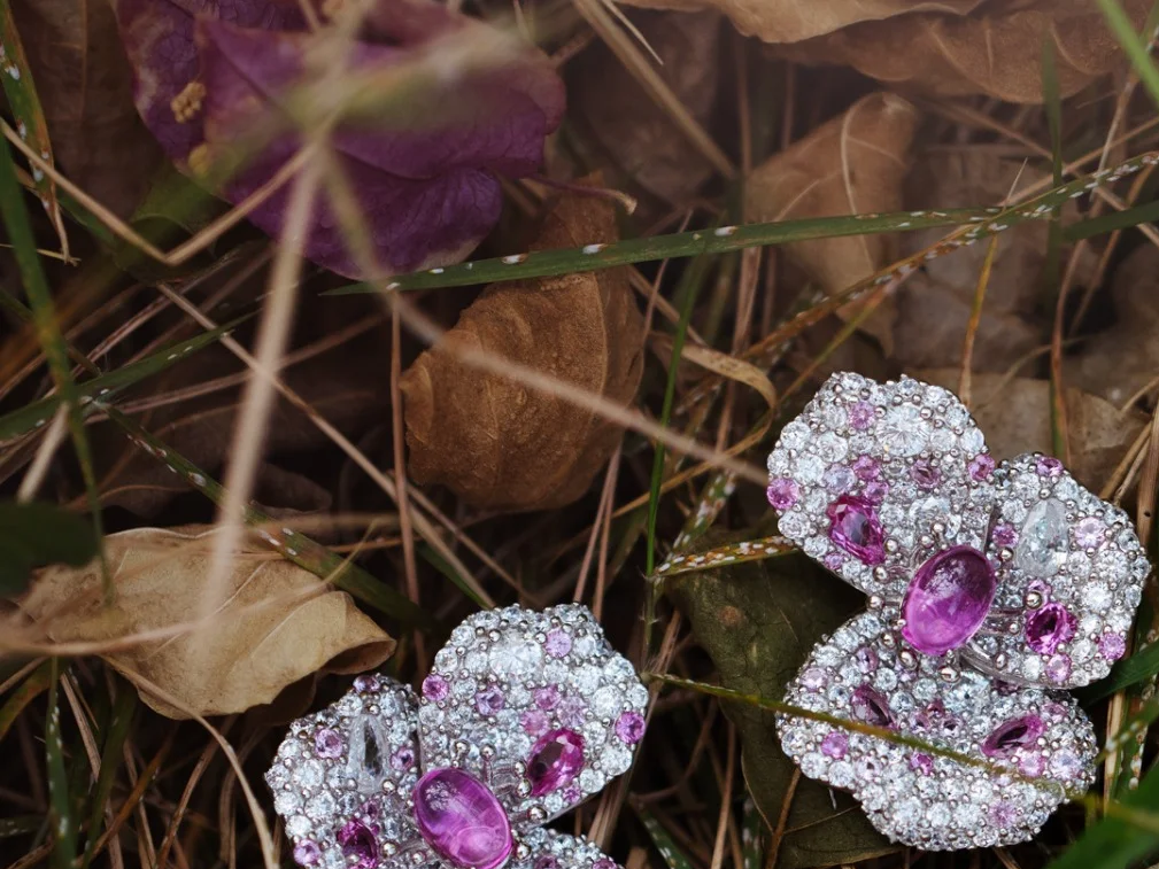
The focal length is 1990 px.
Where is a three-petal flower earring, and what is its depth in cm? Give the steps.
Position in the image: (949, 613)
Endpoints: (899, 381), (1003, 844)
Apparent size = sqrt((1003 - 899)^2 + (844 - 381)^2) = 475 px
Physical size: about 2.7 cm
Distance from the camera = focal length * physical size / apparent size = 1990 * 2.7 / 475 = 11.3 cm
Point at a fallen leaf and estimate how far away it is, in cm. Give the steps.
Position in the image: (763, 665)
Endpoints: (731, 533), (821, 863)
Apparent size = sqrt((821 - 731)^2 + (863 - 533)^2) = 342 px
Physical size: about 2.0 cm
Distance from the camera = focal length * physical size / apparent size = 1990 * 2.0 / 342 = 11.6 cm
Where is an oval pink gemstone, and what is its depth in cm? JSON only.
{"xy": [948, 600], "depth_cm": 11.2}
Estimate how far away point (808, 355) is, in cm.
12.6
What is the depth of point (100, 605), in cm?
11.4
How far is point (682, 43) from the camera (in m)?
0.123
